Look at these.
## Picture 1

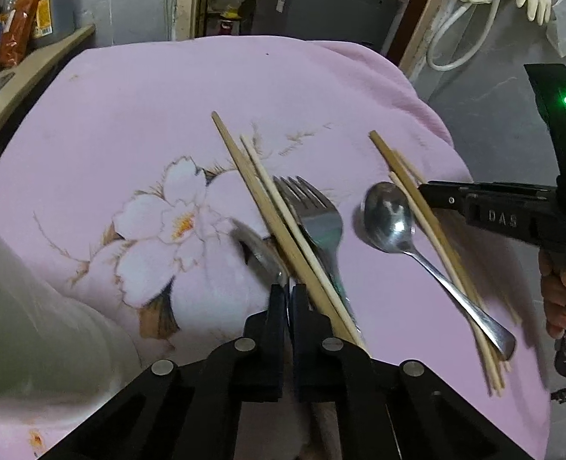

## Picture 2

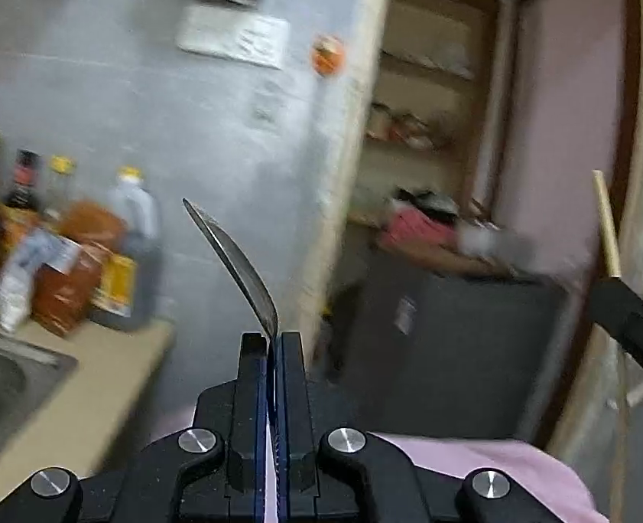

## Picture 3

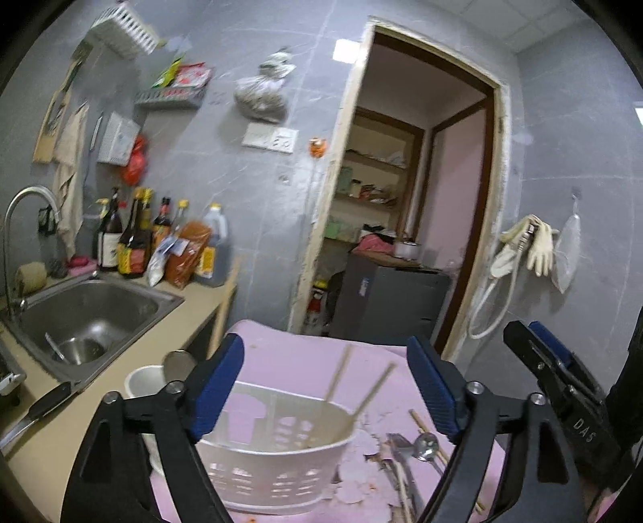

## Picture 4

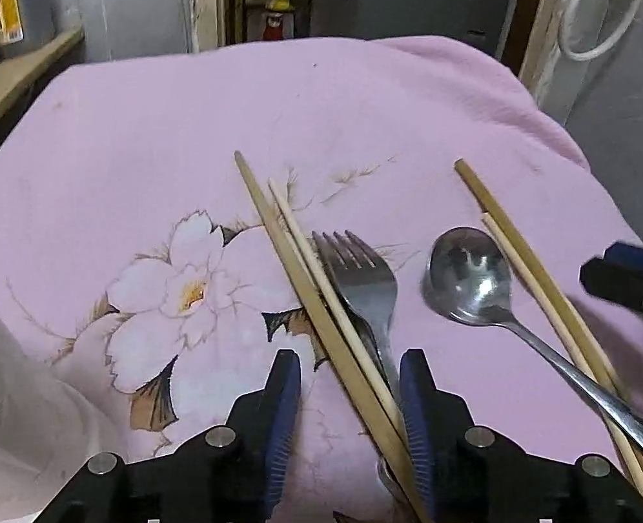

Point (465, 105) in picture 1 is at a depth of 63.4 cm.
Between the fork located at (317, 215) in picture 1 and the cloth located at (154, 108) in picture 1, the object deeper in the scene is the cloth.
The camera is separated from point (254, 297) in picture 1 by 12.4 cm.
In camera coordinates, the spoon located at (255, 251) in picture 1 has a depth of 13.6 cm.
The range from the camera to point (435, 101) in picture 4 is 29.1 cm.
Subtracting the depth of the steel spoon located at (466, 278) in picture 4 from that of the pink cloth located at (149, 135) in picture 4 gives 8.4 cm.
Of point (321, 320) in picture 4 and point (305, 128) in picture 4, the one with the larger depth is point (305, 128) in picture 4.
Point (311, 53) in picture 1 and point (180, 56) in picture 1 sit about 16.0 cm from each other.
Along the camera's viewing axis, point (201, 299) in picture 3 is 60.7 cm out.
